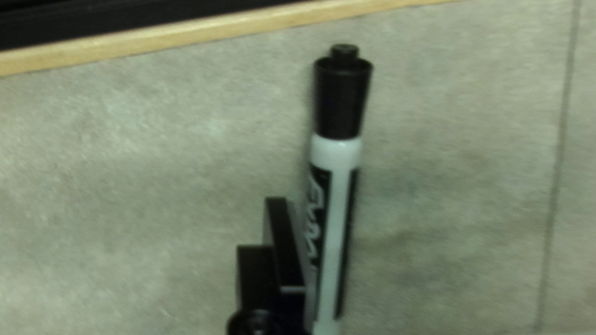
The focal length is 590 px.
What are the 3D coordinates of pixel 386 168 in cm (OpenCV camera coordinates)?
(3.1, 0.1, 22.2)

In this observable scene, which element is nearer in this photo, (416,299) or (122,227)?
(122,227)

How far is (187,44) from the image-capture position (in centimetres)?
19.3

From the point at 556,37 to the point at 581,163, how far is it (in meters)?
0.050

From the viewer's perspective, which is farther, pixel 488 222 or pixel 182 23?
pixel 488 222

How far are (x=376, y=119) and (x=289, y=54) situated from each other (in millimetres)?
39

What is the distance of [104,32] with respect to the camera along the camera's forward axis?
0.621ft

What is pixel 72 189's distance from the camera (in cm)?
20.9

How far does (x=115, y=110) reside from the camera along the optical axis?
0.198 metres

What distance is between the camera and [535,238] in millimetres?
244

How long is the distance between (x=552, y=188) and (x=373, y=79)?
83 mm

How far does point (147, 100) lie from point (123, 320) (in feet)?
0.319

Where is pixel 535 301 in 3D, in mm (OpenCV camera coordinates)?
(97, 56, 258)

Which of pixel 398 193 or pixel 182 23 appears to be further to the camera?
pixel 398 193

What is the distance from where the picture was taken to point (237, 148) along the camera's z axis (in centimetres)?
21.0

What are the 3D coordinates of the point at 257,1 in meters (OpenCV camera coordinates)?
(-0.013, -0.052, 0.192)

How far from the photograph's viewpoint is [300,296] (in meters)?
0.111

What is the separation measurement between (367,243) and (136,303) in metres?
0.096

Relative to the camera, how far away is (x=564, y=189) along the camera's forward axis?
23.5 centimetres

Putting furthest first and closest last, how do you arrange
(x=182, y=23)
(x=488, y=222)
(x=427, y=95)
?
(x=488, y=222), (x=427, y=95), (x=182, y=23)

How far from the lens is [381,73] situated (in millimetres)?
206

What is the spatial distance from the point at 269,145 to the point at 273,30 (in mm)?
40

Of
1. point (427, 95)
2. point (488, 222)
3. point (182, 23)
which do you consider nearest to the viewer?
point (182, 23)
